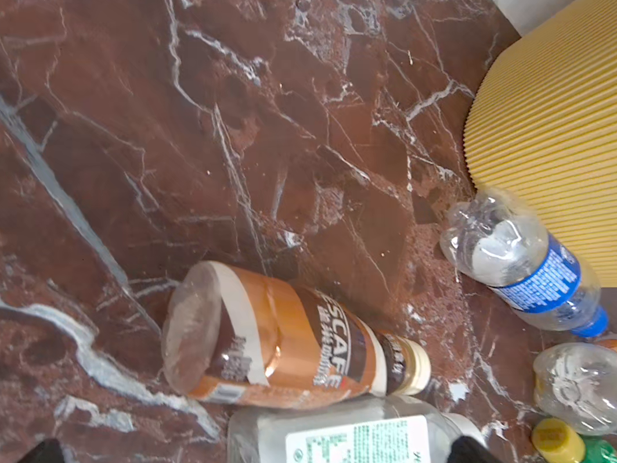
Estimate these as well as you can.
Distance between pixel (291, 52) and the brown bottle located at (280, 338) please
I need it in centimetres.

20.0 centimetres

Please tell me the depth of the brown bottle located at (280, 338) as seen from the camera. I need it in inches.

6.6 inches

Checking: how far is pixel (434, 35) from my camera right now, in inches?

15.0 inches

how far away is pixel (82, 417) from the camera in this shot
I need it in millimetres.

170 millimetres

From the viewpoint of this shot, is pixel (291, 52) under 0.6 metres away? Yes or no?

Yes

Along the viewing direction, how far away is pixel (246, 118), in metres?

0.252 metres

